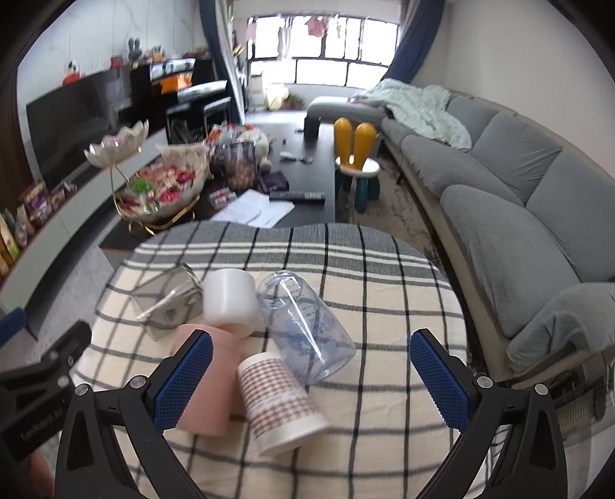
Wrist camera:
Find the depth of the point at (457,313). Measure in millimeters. About 303 mm.
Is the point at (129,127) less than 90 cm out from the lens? No
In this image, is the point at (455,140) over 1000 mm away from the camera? Yes
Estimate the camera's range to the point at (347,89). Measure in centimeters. About 348.2 cm.
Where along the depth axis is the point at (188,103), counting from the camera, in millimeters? Roughly 1718 mm.
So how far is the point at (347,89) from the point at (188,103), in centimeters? Best guess: 306.2 cm.
